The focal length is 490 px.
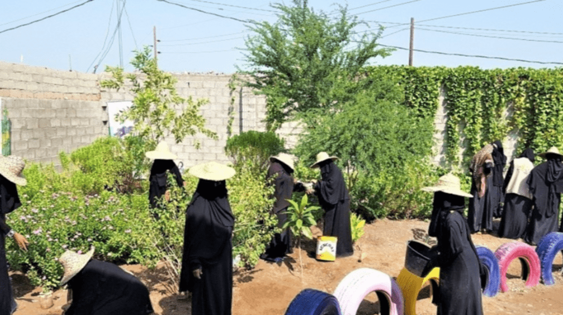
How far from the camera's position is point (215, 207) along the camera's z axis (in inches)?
183

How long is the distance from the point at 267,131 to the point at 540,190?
668 cm

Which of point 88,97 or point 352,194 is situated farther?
point 88,97

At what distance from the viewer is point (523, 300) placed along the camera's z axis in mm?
6504

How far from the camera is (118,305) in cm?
392

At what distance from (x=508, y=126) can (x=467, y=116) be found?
3.70 ft

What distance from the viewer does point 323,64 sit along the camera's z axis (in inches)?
405

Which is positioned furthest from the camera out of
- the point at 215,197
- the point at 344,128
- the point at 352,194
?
the point at 352,194

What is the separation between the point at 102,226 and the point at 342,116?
4.27 meters

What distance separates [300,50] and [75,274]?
7564 mm

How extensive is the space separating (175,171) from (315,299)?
3.91 m

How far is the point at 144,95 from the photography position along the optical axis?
9.26m

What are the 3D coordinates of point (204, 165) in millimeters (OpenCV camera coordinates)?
(-766, 75, 4828)

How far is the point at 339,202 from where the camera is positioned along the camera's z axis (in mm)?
7867

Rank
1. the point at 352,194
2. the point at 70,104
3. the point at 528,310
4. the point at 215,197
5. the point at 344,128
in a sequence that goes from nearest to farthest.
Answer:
the point at 215,197 → the point at 528,310 → the point at 344,128 → the point at 352,194 → the point at 70,104

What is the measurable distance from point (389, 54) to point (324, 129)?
3358 millimetres

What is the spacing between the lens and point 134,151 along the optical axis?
33.5 ft

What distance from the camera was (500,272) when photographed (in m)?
6.55

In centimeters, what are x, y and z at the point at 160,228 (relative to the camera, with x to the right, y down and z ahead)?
(-154, 91, 621)

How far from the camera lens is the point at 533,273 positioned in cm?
702

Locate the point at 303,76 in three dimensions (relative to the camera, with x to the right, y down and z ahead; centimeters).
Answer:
(46, -172, 1038)

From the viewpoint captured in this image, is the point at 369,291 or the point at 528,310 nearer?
the point at 369,291

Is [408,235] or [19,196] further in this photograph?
[408,235]
